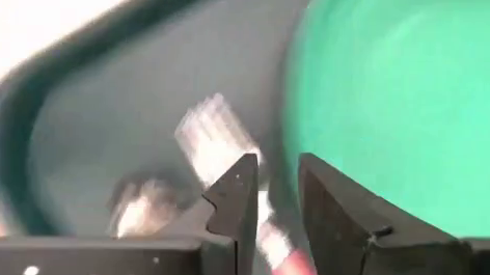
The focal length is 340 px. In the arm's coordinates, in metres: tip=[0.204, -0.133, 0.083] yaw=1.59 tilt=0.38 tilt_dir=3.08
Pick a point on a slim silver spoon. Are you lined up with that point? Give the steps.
Slim silver spoon: at (141, 204)
Where the gripper would land: (257, 151)
Offset right in the picture ~ -0.070 m
Offset up in the picture ~ -0.032 m
Picture right, in the arm's axes = (cos(yaw), sin(yaw)) = (cos(1.59), sin(1.59)) = (-0.019, 1.000)
Picture up, in the arm's axes = (-sin(yaw), cos(yaw)) = (-1.000, -0.019)
Move = offset right * picture right + offset up * picture up = -0.070 * (-0.019, 1.000) + (-0.032) * (-1.000, -0.019) = (0.033, -0.069) m
Target = tip + move = (0.204, -0.133) + (0.033, -0.069) = (0.237, -0.202) m
Length of the move = sqrt(0.033**2 + (-0.069)**2) = 0.076 m
Lined up (within 0.02 m)? 0.076 >= 0.02, so no
